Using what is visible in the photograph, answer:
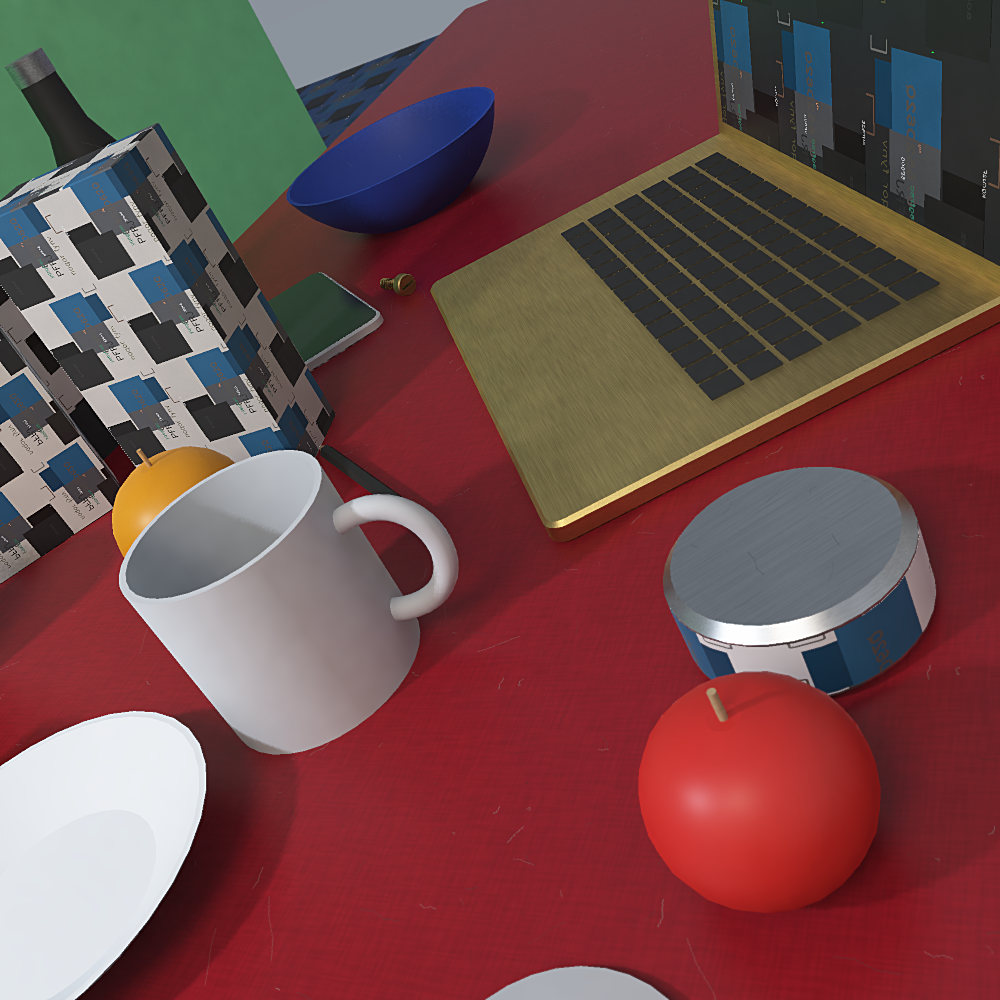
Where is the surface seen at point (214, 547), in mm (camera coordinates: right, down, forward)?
(-123, 20, 495)

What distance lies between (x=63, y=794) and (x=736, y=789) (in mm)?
319

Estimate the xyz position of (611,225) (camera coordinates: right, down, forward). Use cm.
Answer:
(6.8, -16.8, 70.7)

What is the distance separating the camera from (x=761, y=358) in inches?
20.29

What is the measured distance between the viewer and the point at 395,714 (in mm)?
451

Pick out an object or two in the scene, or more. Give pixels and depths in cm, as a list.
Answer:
- bowl (394, 155): 99.4 cm
- can (803, 579): 36.1 cm

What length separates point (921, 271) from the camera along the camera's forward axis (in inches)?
20.38

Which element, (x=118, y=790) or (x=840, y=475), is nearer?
(x=840, y=475)

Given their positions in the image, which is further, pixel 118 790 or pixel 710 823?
pixel 118 790

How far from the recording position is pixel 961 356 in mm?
477

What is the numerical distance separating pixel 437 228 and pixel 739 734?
2.148 ft

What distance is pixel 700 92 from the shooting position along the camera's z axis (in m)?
0.869

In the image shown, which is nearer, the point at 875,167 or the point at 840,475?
the point at 840,475

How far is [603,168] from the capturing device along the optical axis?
0.829m

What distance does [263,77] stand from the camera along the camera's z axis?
1.644 m

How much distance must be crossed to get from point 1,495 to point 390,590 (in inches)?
13.30

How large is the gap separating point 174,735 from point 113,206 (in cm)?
26.4

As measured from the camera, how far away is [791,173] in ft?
2.158
